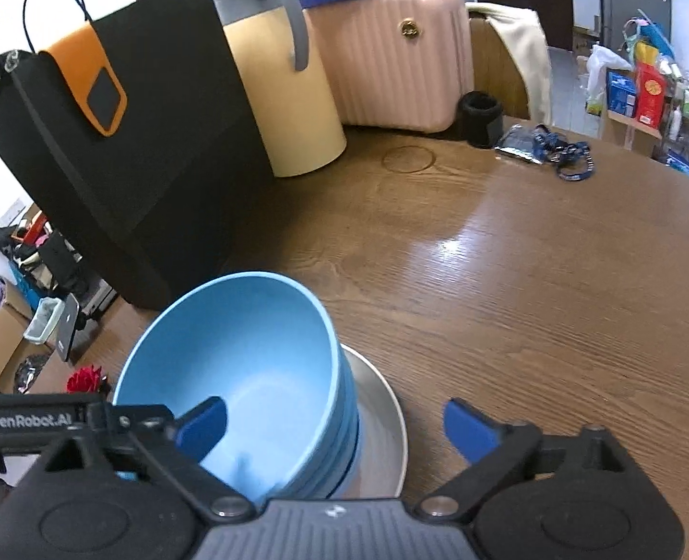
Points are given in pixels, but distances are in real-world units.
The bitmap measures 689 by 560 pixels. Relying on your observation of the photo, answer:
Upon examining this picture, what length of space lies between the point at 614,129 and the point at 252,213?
6.016ft

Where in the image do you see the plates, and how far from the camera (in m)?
(379, 413), 0.250 m

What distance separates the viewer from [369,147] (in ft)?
1.738

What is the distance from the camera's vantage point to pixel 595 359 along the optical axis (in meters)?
0.247

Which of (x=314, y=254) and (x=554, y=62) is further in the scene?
(x=554, y=62)

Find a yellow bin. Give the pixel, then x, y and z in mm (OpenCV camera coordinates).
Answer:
(288, 91), at (-71, -248, 417)

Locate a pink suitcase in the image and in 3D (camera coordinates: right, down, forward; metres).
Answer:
(394, 53), at (0.070, -0.319, 0.424)

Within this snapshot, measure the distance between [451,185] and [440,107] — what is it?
134 millimetres

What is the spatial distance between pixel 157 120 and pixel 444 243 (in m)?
0.321

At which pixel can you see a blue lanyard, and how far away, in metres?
[562, 156], 0.409 metres

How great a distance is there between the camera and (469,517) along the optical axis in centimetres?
5.2

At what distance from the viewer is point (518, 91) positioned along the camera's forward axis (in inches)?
22.89

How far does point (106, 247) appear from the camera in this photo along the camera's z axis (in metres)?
0.305

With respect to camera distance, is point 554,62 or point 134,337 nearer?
point 134,337

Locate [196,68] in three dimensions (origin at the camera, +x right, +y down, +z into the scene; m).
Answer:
(-0.159, -0.239, 0.320)

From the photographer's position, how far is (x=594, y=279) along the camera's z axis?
0.297 m

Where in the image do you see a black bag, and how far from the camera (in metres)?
[115,163], 0.258 metres

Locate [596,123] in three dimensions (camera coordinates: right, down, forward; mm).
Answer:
(1727, -1135, 1832)

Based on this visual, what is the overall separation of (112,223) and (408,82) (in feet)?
1.370

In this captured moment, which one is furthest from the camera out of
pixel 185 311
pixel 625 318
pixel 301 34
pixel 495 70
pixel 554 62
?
pixel 554 62

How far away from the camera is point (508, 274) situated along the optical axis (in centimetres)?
32.5

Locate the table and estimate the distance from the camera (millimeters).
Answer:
(528,283), 313 millimeters

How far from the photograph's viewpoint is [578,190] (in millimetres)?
384
